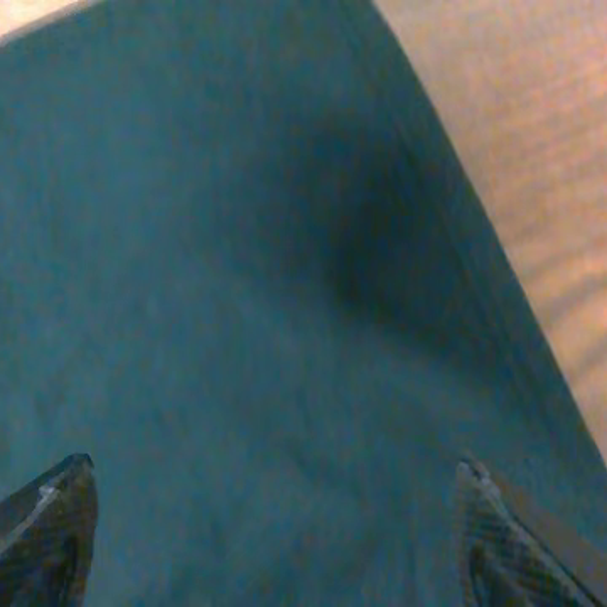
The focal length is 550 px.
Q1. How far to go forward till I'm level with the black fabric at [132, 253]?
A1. 165 millimeters

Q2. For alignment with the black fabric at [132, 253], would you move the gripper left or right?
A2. left

